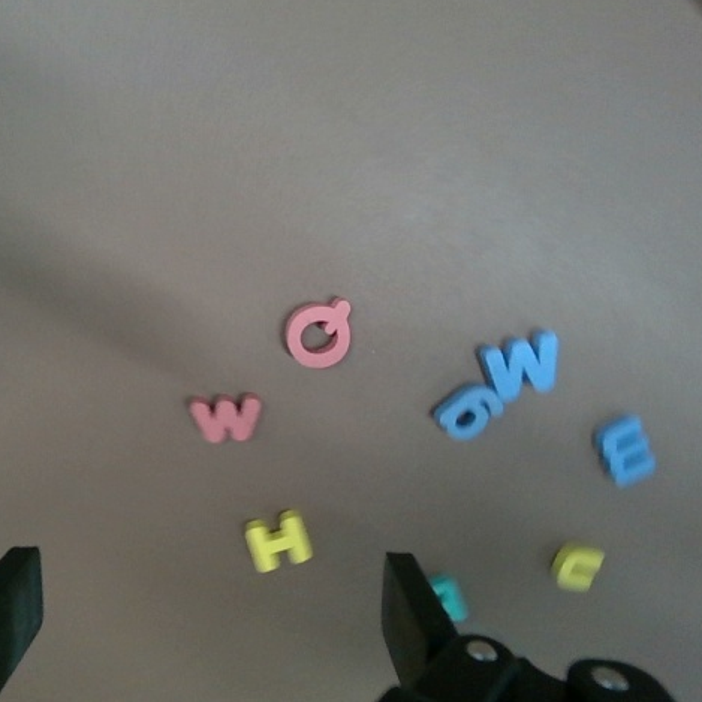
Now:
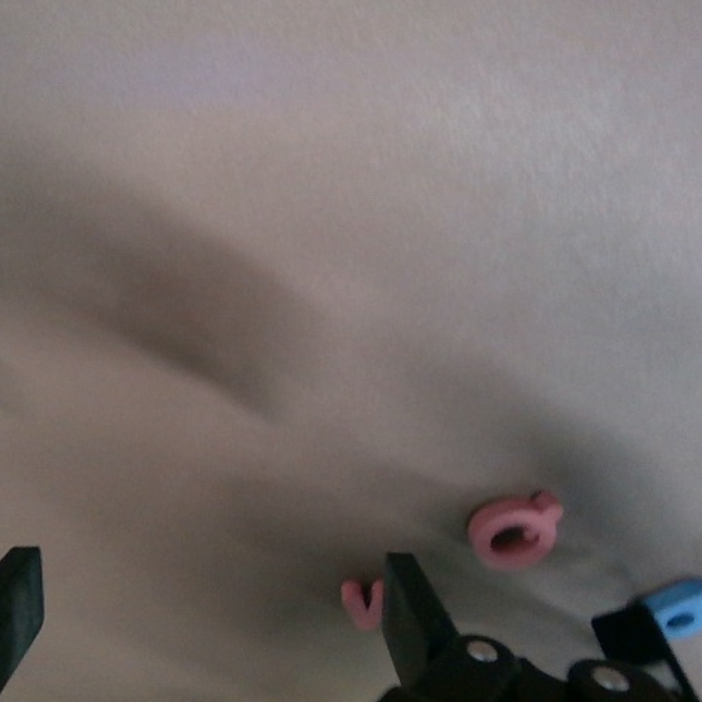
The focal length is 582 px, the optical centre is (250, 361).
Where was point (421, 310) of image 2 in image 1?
[218, 130]
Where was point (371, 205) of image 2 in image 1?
[172, 46]
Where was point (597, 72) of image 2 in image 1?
out of view
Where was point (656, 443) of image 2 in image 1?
[412, 247]
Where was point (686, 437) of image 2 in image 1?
[432, 242]
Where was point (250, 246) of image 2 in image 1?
[91, 78]
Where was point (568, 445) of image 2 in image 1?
[347, 250]
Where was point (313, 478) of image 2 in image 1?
[156, 286]
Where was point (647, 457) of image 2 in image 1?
[408, 260]
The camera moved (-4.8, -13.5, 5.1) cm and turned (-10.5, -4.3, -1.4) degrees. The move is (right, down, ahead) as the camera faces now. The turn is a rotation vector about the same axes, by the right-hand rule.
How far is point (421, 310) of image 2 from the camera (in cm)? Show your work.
Same point in image 1: (218, 130)
Lens distortion: small
Without the rotation = (218, 130) rotated by (10.5, 4.3, 1.4) degrees = (268, -5)
Parallax in y = -5 - 310 = -315 px
Pixels from centre = -5 - 361 = -366 px
Depth = (focal length · move down - pixels from centre · move ahead) / parallax = (582 · (-13.5) - (-366) · 5.1) / (-315) = (-7857 - (-1866.6)) / (-315) = -5990.4 / (-315) = 19.0 cm
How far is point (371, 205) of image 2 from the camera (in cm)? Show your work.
Same point in image 1: (172, 46)
Lens distortion: small
Without the rotation = (172, 46) rotated by (10.5, 4.3, 1.4) degrees = (219, -107)
Parallax in y = -107 - 205 = -312 px
Pixels from centre = -107 - 361 = -468 px
Depth = (focal length · move down - pixels from centre · move ahead) / parallax = (582 · (-13.5) - (-468) · 5.1) / (-312) = (-7857 - (-2386.8)) / (-312) = -5470.2 / (-312) = 17.5 cm
